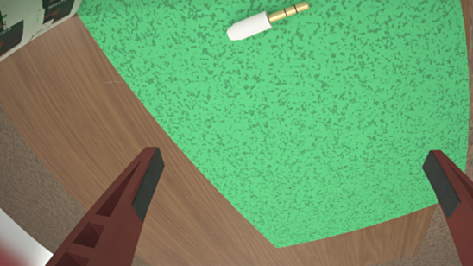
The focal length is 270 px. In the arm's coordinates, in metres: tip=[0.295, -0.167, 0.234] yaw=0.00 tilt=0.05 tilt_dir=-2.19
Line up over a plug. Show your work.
Plug: at (262, 22)
Going straight down, the gripper lands at: (289, 23)
Offset right in the image ≈ -0.018 m
Offset up in the image ≈ 0.003 m
Image right, in the arm's axes = (cos(yaw), sin(yaw)) = (cos(0.00), sin(0.00)) = (1.000, 0.000)
Image up, in the arm's axes = (-sin(yaw), cos(yaw)) = (0.000, 1.000)
Move = offset right × image right + offset up × image up = -0.018 × (1.000, 0.000) + 0.003 × (0.000, 1.000) = (-0.018, 0.003) m
New position = tip + move = (0.295, -0.167) + (-0.018, 0.003) = (0.277, -0.164) m
Distance to move = √((-0.018)² + 0.003²) = 0.018 m
Already lined up (within 0.02 m)? 0.018 < 0.02, so yes
